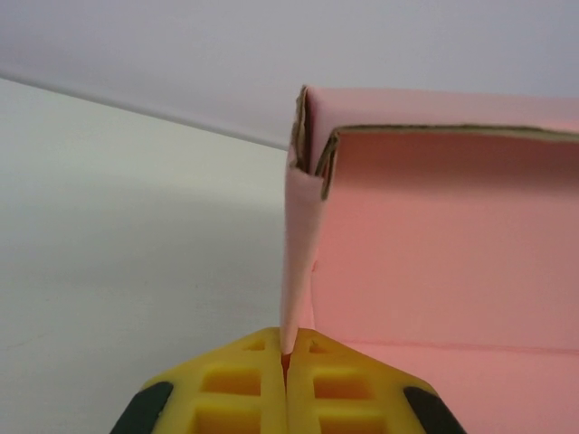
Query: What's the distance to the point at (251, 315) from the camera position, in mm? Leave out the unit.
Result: 306
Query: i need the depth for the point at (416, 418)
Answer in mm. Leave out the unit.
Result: 55
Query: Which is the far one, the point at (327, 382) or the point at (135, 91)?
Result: point at (135, 91)
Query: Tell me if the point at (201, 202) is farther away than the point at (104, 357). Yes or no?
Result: Yes.
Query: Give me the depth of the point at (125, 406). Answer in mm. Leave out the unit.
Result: 221
